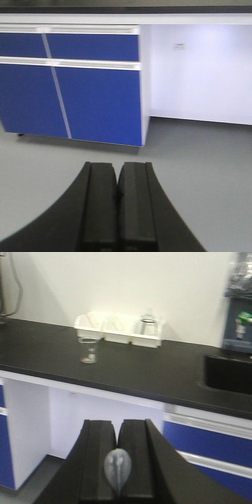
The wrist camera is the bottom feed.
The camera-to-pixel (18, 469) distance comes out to 49 inches.
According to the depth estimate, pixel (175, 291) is 56 inches from the camera.
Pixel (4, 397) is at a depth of 42 inches.
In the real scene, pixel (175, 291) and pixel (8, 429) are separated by 43 inches, point to point.
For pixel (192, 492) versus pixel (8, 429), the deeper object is pixel (8, 429).
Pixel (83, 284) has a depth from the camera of 61 inches.
